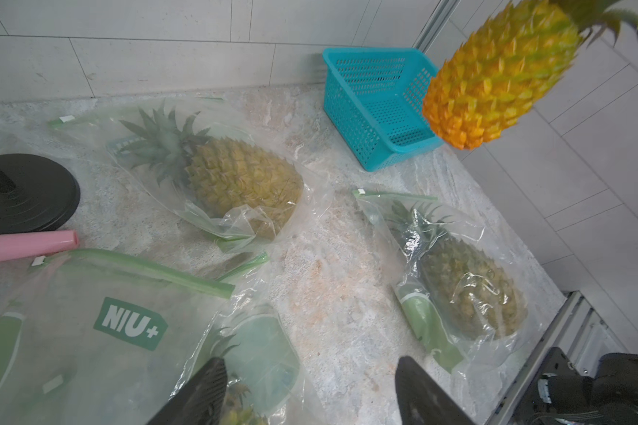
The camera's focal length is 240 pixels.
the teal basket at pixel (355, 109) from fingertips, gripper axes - 7.9 cm to the right, 6.2 cm up and 43.8 cm forward.
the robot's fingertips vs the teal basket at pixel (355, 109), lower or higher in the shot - Lower.
